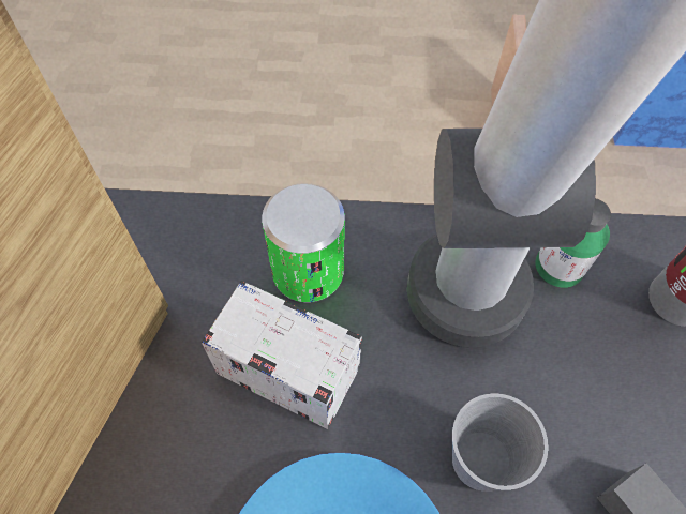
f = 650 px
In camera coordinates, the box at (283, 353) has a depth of 543 millimeters.
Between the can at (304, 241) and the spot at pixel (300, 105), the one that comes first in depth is the can at (304, 241).
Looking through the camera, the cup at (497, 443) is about 585 millimeters away.
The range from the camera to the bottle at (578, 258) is 614 millimeters.
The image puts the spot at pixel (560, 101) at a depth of 325 millimeters.
